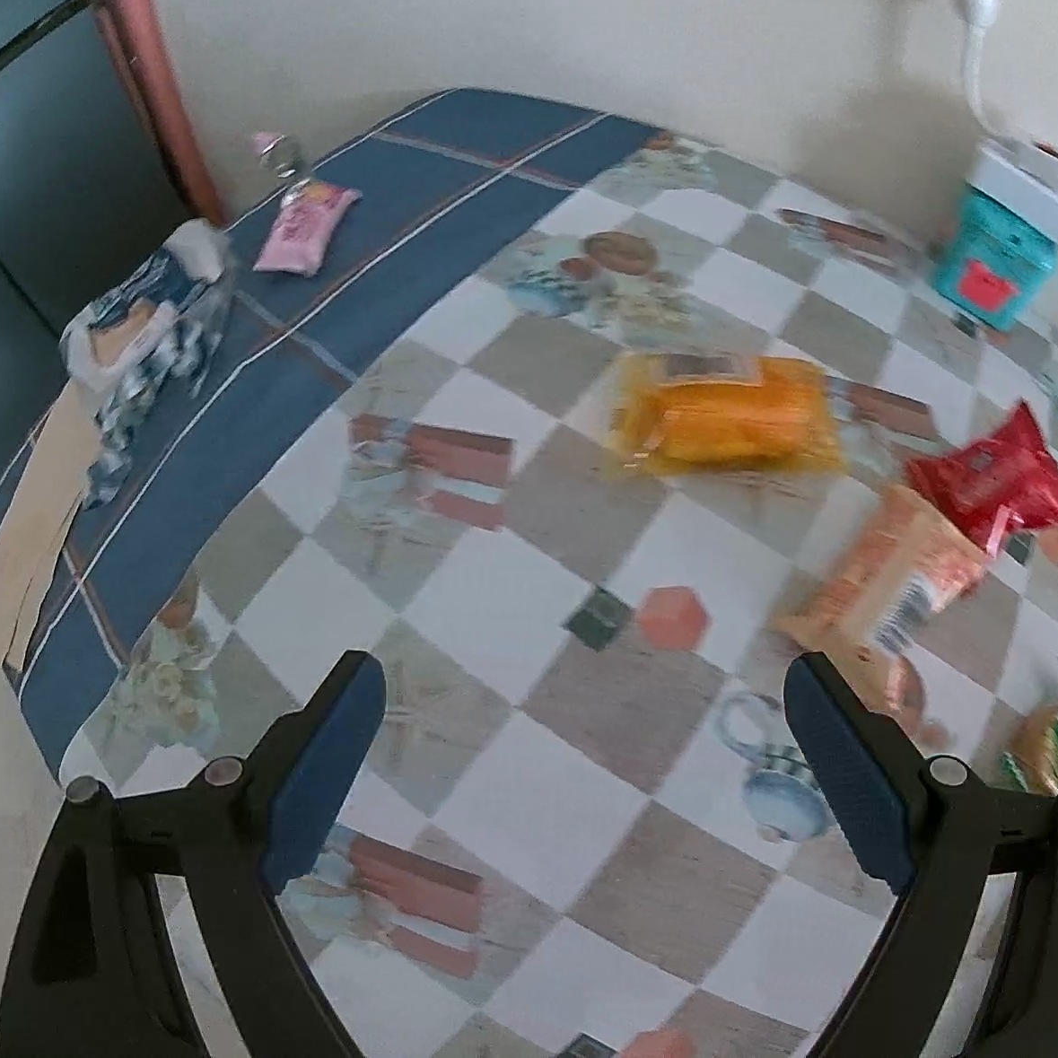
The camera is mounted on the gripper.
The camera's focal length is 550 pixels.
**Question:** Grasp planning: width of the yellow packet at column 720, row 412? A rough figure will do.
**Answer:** around 54 mm

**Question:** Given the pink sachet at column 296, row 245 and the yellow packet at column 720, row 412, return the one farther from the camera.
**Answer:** the pink sachet

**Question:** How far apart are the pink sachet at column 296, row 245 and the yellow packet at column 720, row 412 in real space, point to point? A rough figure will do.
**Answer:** around 306 mm

